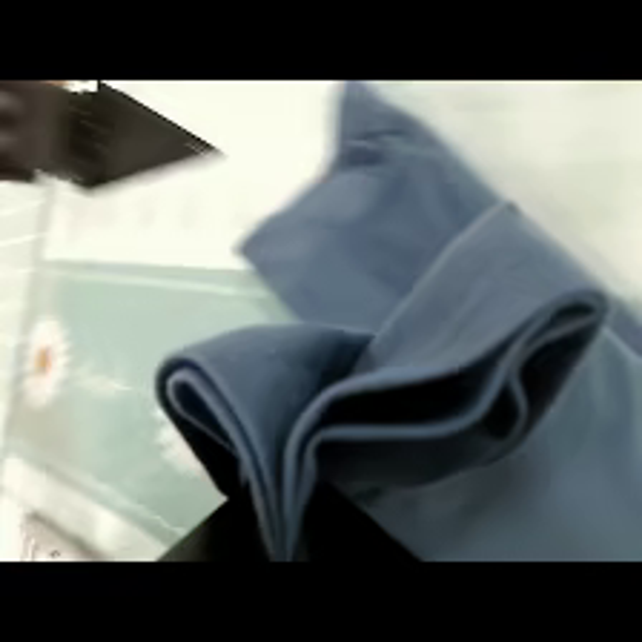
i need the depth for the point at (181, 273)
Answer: 62.8 cm
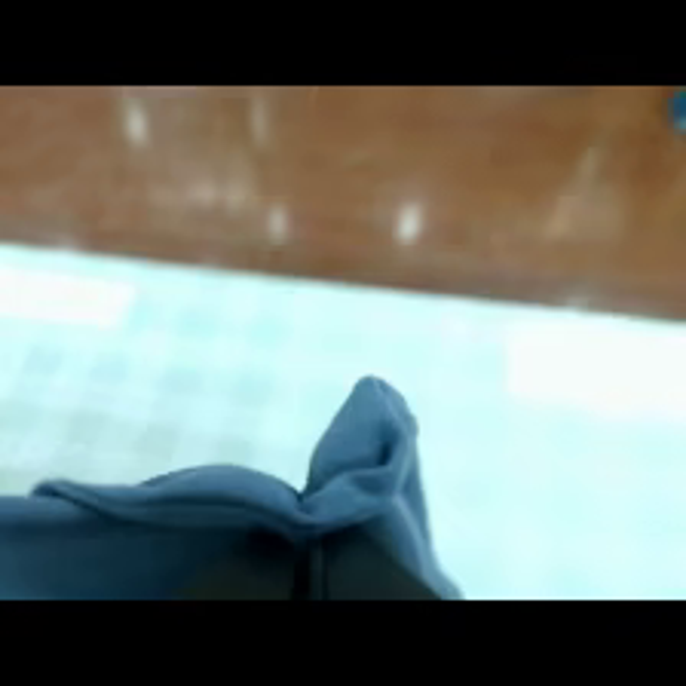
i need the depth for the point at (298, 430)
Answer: 72.4 cm
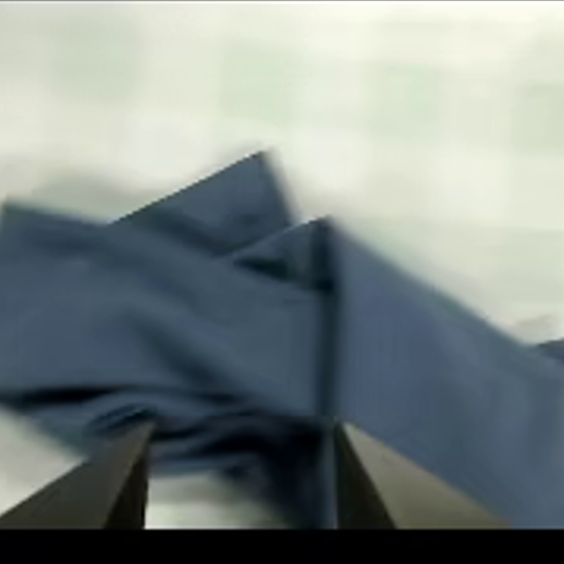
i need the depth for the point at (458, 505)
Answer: 14.3 cm
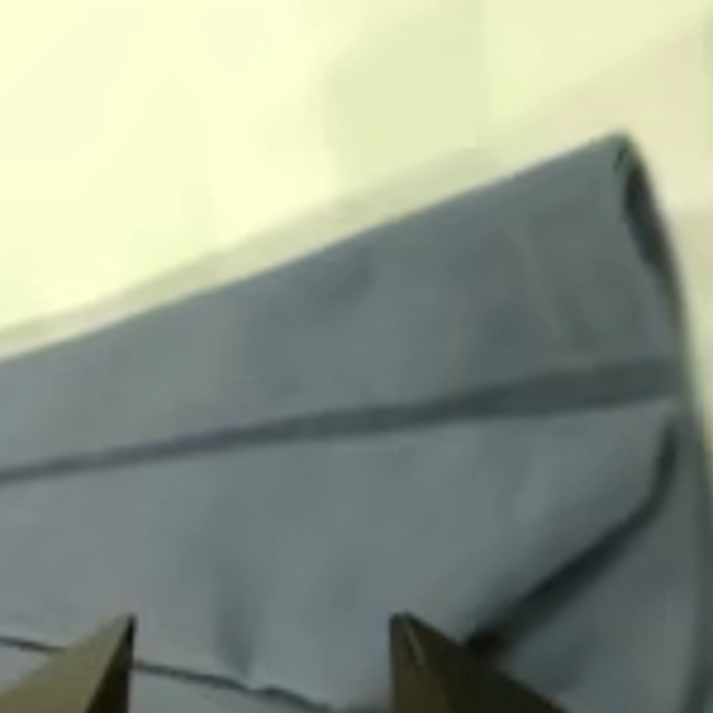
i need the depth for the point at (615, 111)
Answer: 20.2 cm
